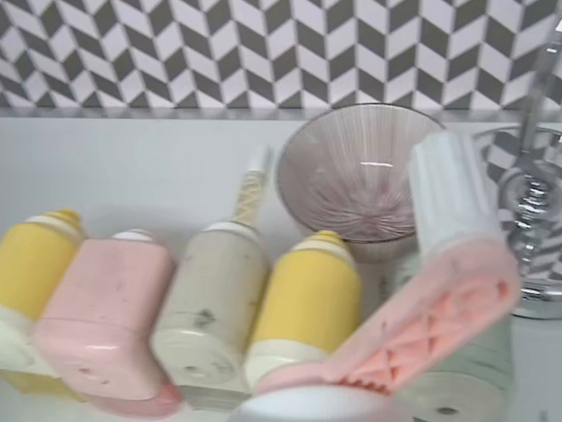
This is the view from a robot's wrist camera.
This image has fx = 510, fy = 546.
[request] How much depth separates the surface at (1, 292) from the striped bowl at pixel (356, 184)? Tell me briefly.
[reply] About 13.0cm further away.
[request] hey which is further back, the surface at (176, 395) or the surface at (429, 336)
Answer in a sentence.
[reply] The surface at (176, 395) is the farther one.
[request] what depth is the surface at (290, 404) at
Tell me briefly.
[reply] 7.8cm or so.
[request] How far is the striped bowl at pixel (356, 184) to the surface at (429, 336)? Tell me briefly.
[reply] 30.0cm
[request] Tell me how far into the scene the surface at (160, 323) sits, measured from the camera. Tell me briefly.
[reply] Depth: 23.0cm.
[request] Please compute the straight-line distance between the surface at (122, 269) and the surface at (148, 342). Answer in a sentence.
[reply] It's about 3.8cm.
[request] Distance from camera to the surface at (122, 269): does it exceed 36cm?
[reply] No
